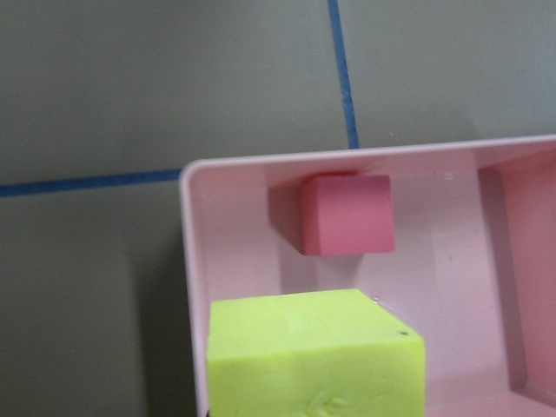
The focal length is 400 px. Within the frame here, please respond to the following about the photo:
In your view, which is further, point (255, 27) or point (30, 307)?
point (255, 27)

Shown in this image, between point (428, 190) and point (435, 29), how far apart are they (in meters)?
0.167

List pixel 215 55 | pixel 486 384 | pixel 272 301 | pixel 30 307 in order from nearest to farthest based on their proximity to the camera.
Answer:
pixel 272 301, pixel 30 307, pixel 215 55, pixel 486 384

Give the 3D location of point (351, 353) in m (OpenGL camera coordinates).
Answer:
(0.023, -0.045, -0.128)

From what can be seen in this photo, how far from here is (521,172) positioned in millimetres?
391

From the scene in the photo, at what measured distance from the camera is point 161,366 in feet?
1.117

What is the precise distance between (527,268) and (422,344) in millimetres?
327

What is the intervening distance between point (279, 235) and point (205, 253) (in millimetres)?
67

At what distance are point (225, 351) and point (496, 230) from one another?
1.204 feet

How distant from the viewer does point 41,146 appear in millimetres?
334

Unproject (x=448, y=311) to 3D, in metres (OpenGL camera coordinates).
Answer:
(0.165, -0.097, -0.391)

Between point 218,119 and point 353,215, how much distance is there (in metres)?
0.149

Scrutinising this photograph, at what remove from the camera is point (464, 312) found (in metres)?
0.394

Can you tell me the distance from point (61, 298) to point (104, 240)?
0.188 ft

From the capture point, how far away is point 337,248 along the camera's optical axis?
0.312 meters

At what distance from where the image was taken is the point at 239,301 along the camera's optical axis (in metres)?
0.170

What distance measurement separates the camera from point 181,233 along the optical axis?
1.150 ft

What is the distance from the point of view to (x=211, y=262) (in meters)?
0.352

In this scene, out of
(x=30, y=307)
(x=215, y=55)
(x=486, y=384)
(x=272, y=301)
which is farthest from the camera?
(x=486, y=384)

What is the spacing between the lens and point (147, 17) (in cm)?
35.8

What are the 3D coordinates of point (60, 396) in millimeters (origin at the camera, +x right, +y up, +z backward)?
(-176, -150, -324)

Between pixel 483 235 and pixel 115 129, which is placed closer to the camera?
pixel 115 129
